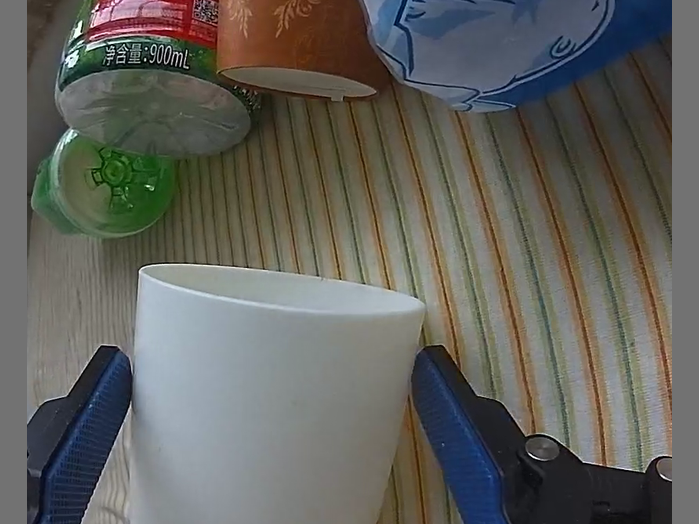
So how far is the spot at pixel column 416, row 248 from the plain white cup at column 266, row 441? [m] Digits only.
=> 0.073
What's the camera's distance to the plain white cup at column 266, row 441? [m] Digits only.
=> 0.090
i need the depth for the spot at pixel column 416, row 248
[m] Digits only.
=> 0.141
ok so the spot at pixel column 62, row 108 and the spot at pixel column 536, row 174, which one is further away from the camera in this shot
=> spot at pixel column 62, row 108
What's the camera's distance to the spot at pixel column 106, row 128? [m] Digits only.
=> 0.171
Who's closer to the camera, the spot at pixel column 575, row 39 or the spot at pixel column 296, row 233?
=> spot at pixel column 575, row 39
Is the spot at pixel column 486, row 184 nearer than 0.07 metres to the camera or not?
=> no
